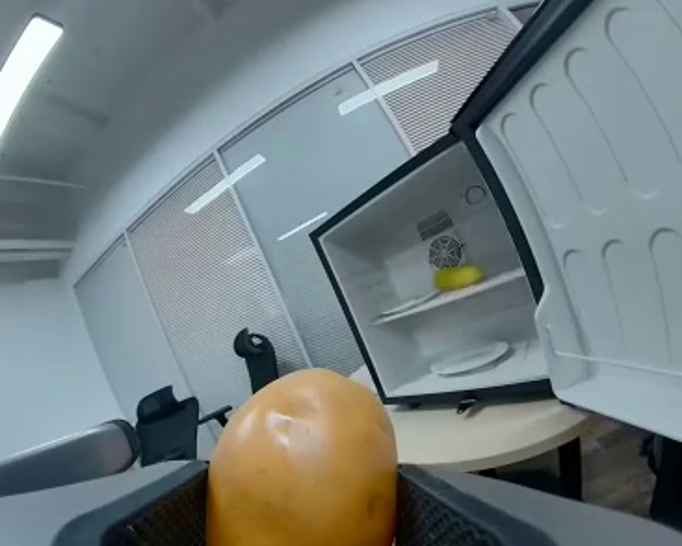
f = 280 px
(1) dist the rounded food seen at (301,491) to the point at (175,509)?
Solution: 0.1 feet
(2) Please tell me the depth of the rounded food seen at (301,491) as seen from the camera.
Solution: 0.2 feet
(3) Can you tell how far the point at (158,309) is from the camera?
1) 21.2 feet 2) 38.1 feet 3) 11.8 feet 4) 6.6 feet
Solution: 4
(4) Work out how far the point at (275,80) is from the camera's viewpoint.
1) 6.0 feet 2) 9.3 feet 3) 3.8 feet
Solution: 1
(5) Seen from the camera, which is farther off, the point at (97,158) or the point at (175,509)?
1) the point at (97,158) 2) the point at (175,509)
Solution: 1
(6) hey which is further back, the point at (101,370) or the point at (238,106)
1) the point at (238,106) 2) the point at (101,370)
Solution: 2
